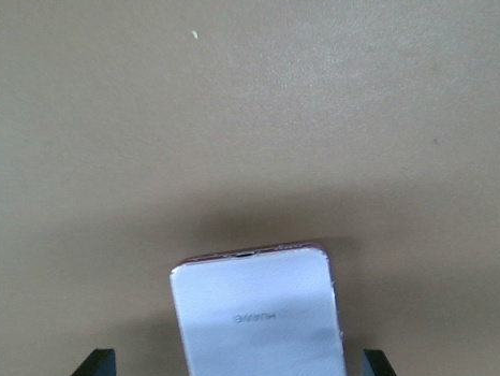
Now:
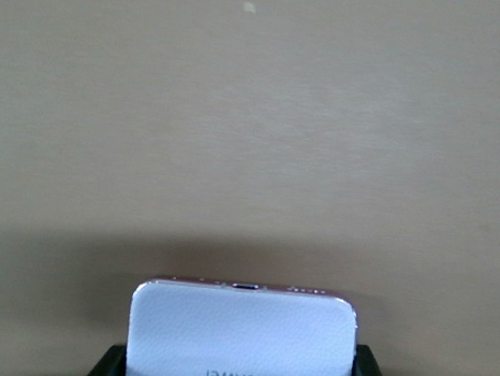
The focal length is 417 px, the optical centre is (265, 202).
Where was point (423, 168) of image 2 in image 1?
[373, 108]
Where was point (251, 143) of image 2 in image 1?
[235, 135]
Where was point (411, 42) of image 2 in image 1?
[332, 11]
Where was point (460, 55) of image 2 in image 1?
[376, 5]
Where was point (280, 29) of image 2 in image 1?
[227, 41]
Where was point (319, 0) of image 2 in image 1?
[248, 6]
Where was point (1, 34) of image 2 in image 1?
[39, 120]
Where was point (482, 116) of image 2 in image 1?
[409, 49]
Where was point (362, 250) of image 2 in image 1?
[344, 188]
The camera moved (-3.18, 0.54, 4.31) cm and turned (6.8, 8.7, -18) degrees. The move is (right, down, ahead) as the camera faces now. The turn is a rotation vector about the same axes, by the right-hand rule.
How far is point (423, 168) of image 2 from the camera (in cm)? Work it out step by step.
Same point in image 1: (373, 108)
Lens distortion: small
Corrected for the turn = (373, 108) rotated by (-6.8, -8.7, 18) degrees = (322, 187)
Parallax in x = 322 - 423 = -101 px
Pixels from centre = 322 - 265 = 57 px
Depth = (focal length * move right - pixels from centre * move ahead) / parallax = (417 * (-3.18) - 57 * 4.31) / (-101) = (-1326.06 - 245.67) / (-101) = -1571.73 / (-101) = 15.6 cm
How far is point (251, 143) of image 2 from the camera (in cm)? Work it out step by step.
Same point in image 1: (235, 135)
Lens distortion: small
Corrected for the turn = (235, 135) rotated by (-6.8, -8.7, 18) degrees = (187, 168)
Parallax in x = 187 - 251 = -64 px
Pixels from centre = 187 - 265 = -78 px
Depth = (focal length * move right - pixels from centre * move ahead) / parallax = (417 * (-3.18) - (-78) * 4.31) / (-64) = (-1326.06 - (-336.18)) / (-64) = -989.88 / (-64) = 15.5 cm
